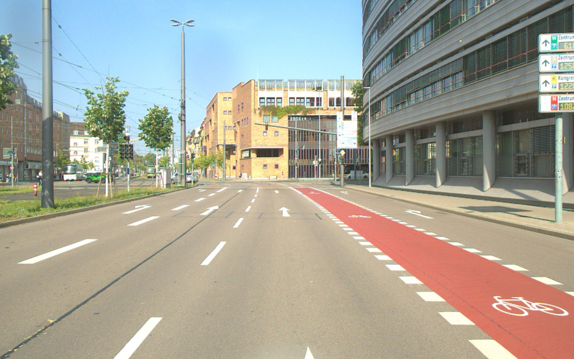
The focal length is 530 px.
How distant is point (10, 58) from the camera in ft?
49.4

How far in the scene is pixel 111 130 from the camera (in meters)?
25.7

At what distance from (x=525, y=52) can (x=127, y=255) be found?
1992cm

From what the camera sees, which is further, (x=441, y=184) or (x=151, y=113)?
(x=151, y=113)

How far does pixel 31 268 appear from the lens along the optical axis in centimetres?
819

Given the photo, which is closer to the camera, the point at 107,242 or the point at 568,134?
the point at 107,242

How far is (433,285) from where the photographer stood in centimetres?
701

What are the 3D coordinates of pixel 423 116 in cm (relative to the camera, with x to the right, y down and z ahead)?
(876, -387, 3365)

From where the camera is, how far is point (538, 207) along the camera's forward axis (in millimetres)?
20678

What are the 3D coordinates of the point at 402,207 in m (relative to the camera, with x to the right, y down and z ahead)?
(5.42, 1.23, 24.53)

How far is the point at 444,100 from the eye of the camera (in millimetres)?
30224

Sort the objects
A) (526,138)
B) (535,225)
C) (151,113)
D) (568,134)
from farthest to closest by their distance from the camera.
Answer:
(151,113) > (526,138) > (568,134) > (535,225)

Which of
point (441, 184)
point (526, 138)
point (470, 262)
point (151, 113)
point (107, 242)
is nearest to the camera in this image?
point (470, 262)

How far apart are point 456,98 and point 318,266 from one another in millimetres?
22841

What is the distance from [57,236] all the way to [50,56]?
849cm

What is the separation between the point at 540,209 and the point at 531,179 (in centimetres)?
446

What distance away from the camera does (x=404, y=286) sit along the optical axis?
7.09 meters

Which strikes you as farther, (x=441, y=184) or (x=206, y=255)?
(x=441, y=184)

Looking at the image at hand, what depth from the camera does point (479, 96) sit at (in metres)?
26.3

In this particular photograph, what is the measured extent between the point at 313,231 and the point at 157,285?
706cm

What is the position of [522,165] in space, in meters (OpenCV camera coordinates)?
(11.27, -0.63, 24.93)

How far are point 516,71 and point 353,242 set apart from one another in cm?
1556

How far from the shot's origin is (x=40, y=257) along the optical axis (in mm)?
9211
